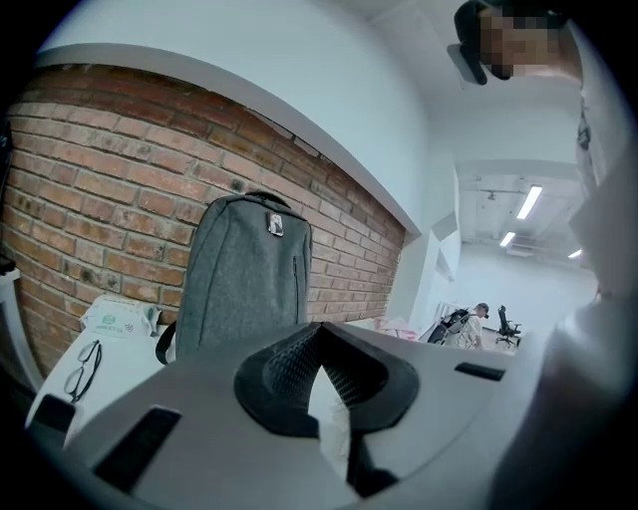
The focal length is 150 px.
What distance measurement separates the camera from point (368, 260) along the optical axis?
823 millimetres

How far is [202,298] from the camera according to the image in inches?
8.38

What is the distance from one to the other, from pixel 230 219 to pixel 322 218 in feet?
1.162

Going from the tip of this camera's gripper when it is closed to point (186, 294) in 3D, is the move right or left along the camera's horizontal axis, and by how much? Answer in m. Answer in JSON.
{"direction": "left", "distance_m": 0.240}

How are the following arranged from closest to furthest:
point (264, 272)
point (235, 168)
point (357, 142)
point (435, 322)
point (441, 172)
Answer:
point (264, 272) < point (235, 168) < point (357, 142) < point (441, 172) < point (435, 322)

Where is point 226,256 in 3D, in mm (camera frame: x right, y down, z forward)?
(-182, 10, 267)

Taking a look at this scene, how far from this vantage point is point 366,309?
35.02 inches

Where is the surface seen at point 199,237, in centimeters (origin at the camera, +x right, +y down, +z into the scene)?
(-23.9, -2.8, 25.3)

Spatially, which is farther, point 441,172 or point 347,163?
point 441,172

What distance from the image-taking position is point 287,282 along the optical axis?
0.323m

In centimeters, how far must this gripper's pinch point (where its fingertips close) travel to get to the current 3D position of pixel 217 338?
22.4

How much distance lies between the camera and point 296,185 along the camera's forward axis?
19.59 inches

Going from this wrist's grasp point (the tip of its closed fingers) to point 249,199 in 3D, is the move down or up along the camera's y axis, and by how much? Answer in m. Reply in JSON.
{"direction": "up", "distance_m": 0.184}

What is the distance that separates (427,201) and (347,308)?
3.265ft

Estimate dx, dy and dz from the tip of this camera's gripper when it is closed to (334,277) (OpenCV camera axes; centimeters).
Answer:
(5.8, 6.4, 56.3)

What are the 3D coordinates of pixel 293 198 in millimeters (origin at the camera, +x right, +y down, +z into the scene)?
(-91, -183, 499)

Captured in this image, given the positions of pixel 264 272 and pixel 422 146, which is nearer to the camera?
pixel 264 272

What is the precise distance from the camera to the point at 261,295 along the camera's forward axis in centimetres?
27.5

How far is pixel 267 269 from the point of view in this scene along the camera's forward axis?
304mm

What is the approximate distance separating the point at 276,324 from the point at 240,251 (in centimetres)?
16.4

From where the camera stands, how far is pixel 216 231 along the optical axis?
11.00 inches

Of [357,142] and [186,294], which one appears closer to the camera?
[186,294]

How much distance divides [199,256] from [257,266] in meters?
0.114

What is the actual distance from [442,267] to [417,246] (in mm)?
1931

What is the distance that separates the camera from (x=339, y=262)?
68.0 centimetres

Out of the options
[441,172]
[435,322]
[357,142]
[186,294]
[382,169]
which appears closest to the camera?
[186,294]

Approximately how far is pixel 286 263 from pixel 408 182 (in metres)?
0.829
